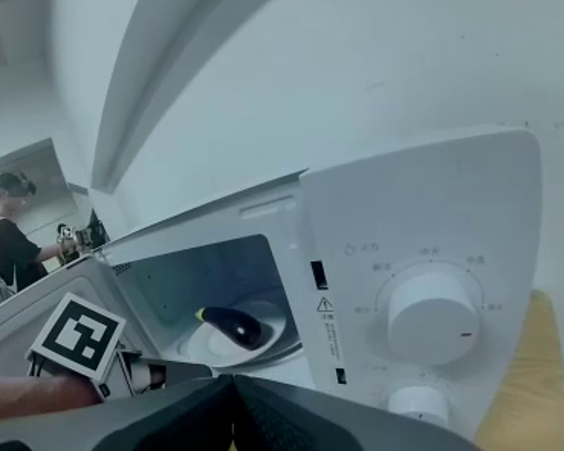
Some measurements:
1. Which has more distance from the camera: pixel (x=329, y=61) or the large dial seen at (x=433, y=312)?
pixel (x=329, y=61)
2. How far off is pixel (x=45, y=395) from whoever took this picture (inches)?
approximately 3.7 inches
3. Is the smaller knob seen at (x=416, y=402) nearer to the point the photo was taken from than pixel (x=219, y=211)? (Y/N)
Y
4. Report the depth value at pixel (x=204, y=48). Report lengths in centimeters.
approximately 53.4 centimeters
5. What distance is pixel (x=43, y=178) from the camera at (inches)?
approximately 104.5 inches
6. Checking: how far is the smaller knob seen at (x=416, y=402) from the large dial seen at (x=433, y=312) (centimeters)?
approximately 7.3 centimeters
